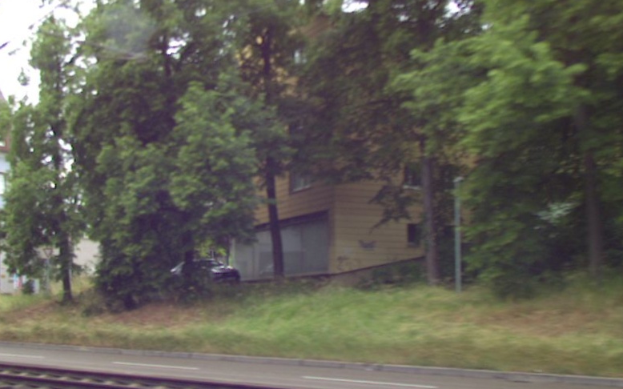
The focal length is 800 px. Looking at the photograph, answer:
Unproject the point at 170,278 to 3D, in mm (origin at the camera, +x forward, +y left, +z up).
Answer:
(27404, 4883, -2824)

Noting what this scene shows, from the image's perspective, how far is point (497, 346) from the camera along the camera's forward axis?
18438 millimetres

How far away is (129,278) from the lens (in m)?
31.2

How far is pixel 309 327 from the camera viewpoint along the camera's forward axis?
22.0m

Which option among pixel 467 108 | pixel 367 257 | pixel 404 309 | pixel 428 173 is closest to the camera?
pixel 467 108

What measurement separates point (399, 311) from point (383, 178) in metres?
10.6

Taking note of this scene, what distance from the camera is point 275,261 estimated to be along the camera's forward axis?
128 feet

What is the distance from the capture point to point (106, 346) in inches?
991

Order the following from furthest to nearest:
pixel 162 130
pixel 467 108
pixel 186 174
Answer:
1. pixel 162 130
2. pixel 186 174
3. pixel 467 108

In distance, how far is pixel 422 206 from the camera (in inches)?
1232

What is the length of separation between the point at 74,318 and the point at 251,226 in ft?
25.7

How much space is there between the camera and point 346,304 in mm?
24672

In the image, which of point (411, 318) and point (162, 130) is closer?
point (411, 318)

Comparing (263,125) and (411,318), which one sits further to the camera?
(263,125)

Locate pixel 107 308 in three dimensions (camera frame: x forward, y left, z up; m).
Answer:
(29.10, 7.64, -4.13)

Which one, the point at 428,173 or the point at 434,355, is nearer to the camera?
the point at 434,355

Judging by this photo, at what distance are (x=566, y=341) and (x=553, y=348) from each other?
319mm

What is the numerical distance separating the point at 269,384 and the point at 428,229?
56.5 feet

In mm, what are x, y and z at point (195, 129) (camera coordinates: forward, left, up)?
(26037, 3771, 2082)

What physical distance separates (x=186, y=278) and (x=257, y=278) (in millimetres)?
7243

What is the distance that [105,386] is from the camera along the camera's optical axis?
13.7 metres

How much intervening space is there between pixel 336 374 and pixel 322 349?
3.00m

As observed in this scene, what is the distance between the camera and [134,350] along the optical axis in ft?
79.9
